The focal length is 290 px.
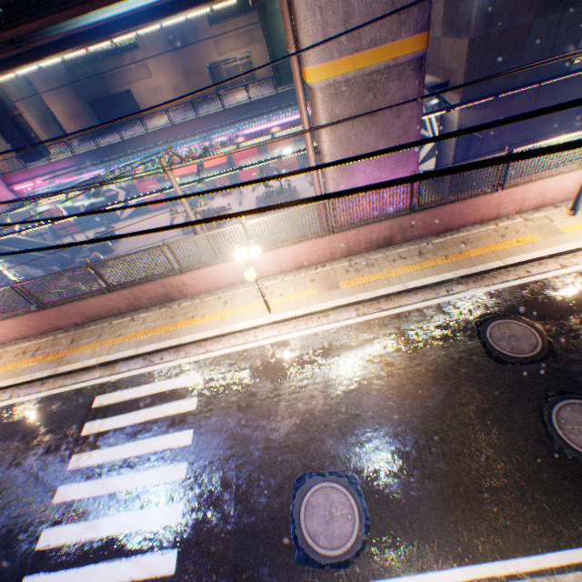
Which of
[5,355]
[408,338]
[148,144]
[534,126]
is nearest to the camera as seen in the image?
[408,338]

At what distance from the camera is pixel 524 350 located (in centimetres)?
650

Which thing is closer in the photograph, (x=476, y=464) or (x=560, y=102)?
(x=476, y=464)

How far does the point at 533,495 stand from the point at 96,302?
1214 centimetres

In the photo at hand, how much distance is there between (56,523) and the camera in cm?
621

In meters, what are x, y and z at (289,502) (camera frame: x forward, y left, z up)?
(5.52, 0.03, -4.01)

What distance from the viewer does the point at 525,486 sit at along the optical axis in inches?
193

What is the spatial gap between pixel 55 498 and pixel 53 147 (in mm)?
53691

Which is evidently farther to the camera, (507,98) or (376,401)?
(507,98)

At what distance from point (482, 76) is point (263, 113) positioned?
1728cm

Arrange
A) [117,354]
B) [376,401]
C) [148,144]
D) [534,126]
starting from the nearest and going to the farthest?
[376,401]
[117,354]
[534,126]
[148,144]

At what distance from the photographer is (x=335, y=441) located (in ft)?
20.0

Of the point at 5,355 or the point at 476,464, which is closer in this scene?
the point at 476,464

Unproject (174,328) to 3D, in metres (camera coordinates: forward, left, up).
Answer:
(9.31, 3.74, -1.21)

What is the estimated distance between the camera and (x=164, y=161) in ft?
29.8

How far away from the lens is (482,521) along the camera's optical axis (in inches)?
186

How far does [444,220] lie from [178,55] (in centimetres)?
4644

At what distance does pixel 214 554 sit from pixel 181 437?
2.42 meters

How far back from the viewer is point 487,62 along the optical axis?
1589 centimetres

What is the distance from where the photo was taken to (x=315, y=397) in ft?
22.5

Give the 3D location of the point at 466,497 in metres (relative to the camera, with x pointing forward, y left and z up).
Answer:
(4.98, -3.01, -3.54)

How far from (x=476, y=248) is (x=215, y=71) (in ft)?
153

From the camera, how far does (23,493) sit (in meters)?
6.85
